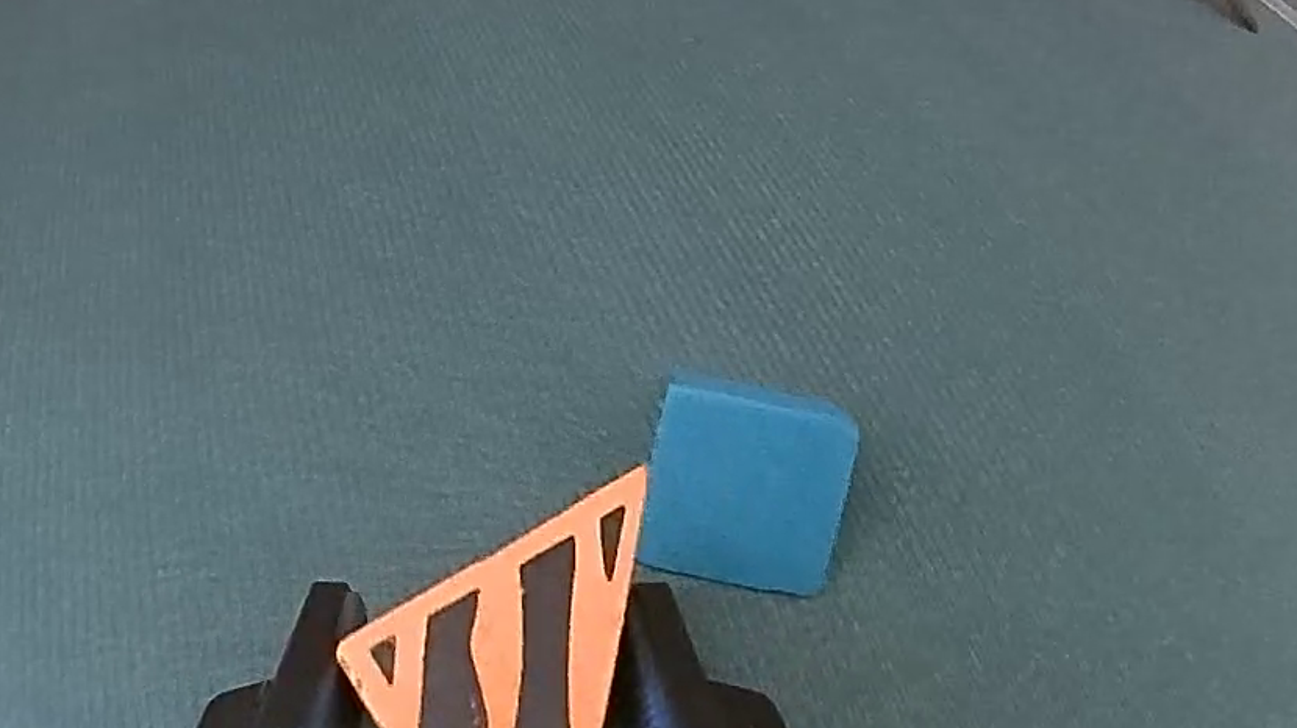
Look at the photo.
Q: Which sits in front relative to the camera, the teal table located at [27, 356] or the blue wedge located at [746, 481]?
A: the blue wedge
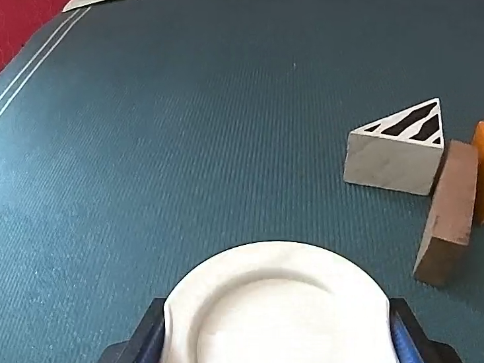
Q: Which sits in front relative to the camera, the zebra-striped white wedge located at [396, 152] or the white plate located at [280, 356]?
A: the white plate
